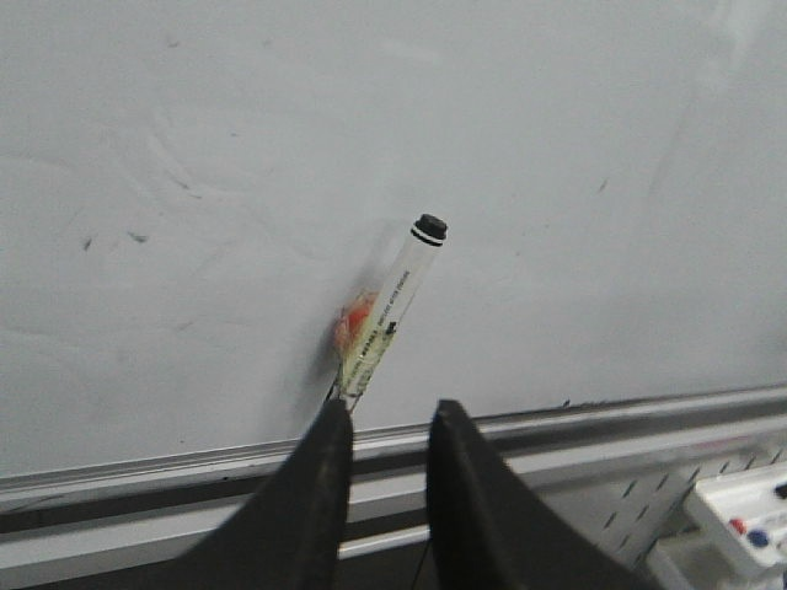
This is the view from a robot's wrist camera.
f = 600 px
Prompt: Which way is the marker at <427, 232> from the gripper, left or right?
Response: right

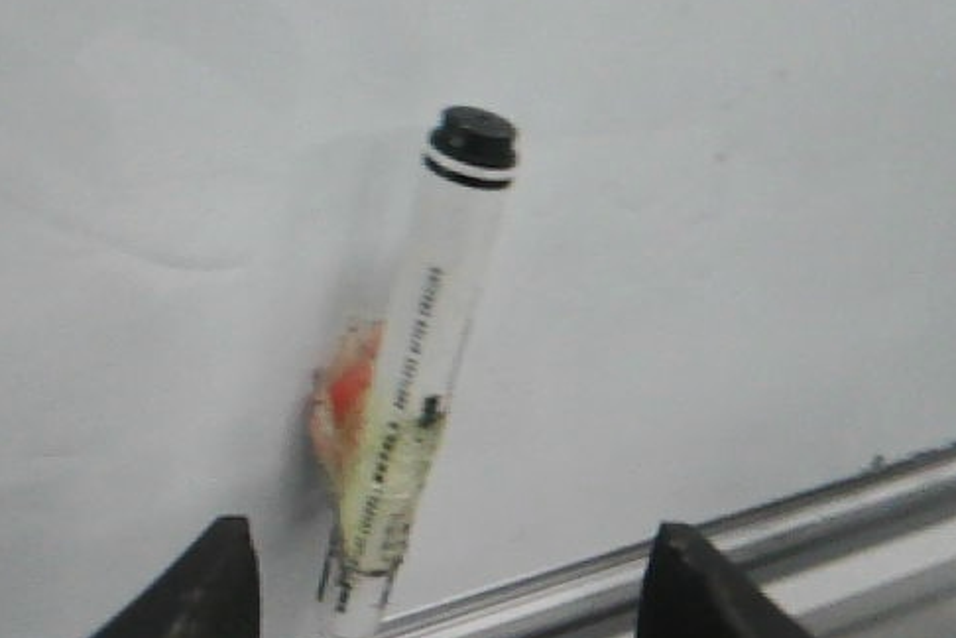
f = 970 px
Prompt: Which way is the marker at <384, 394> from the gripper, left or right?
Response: left

